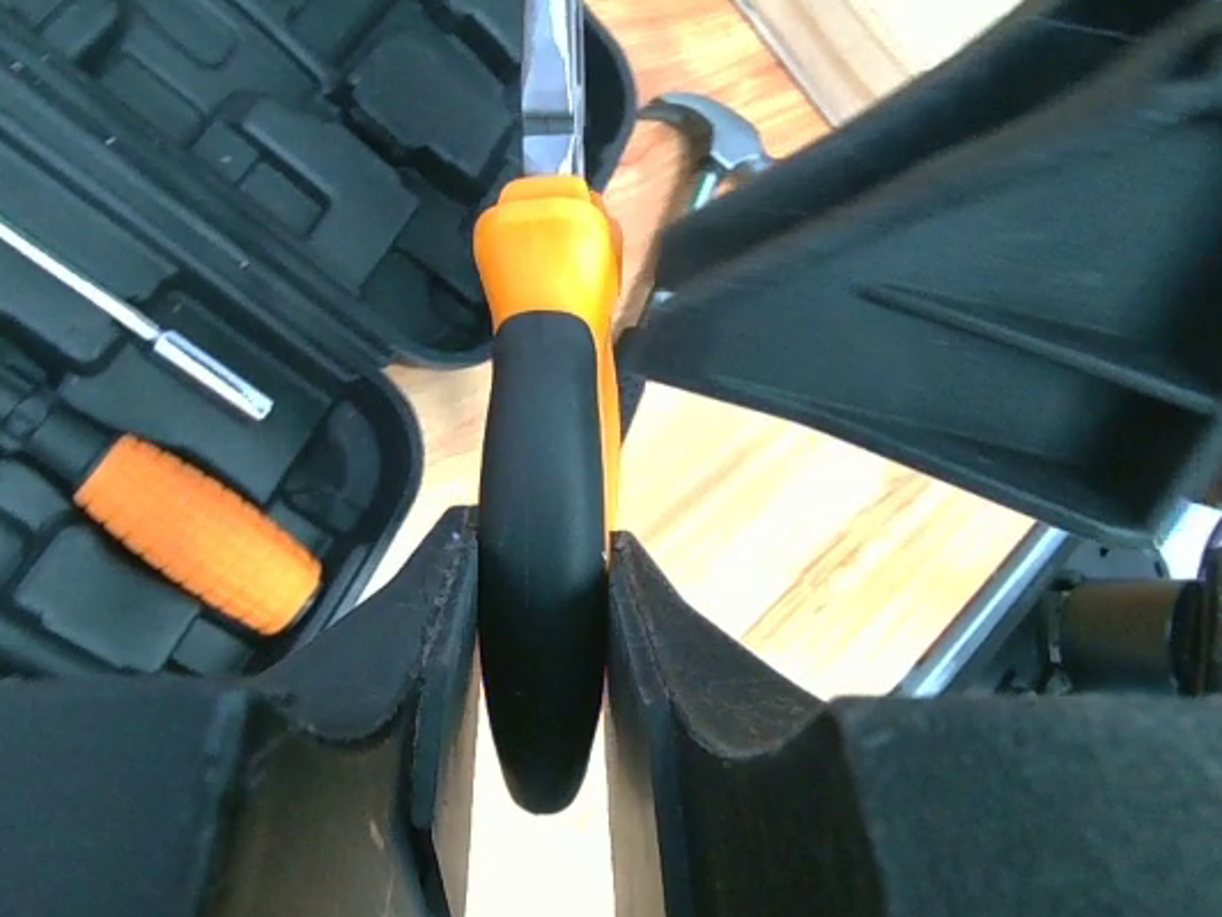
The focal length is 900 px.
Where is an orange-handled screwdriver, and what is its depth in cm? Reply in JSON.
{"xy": [198, 538], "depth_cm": 22.3}
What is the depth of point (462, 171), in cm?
28.1
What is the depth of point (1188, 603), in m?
0.386
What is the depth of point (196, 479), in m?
0.227
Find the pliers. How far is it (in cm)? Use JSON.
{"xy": [547, 329], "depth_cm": 13.0}
